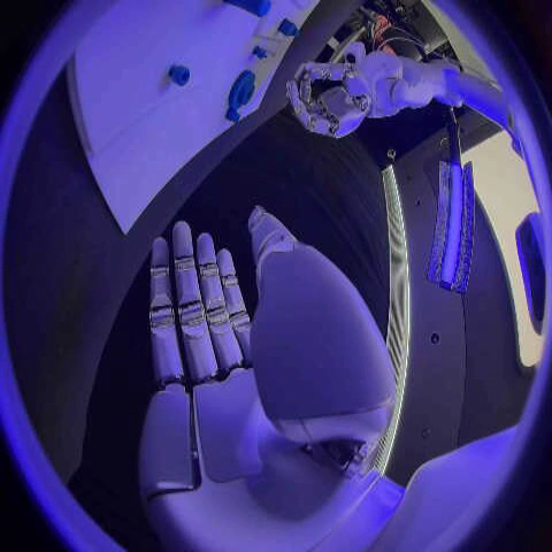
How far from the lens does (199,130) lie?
180 millimetres

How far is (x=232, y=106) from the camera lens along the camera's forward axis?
197 millimetres

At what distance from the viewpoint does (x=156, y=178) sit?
15.8cm
